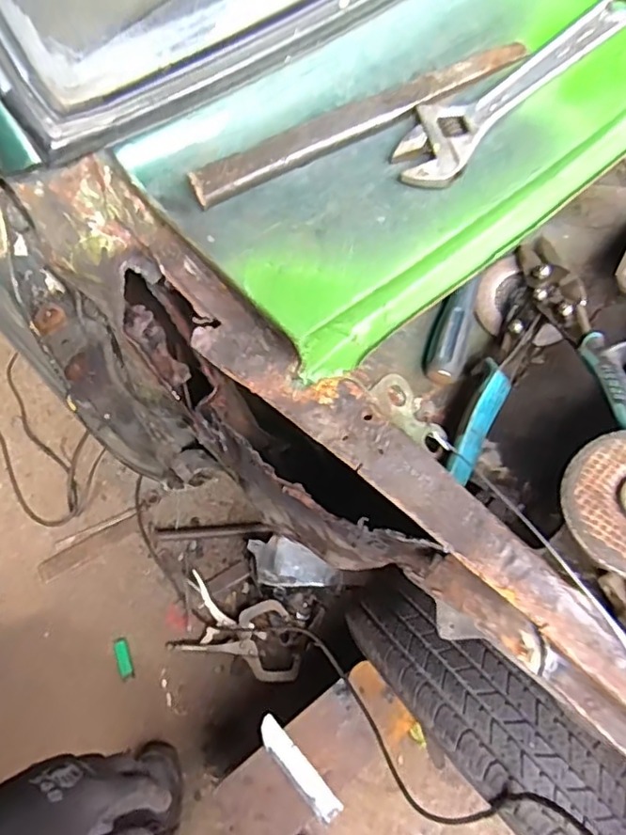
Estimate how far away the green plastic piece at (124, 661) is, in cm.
123.3
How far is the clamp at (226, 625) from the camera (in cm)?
122.1
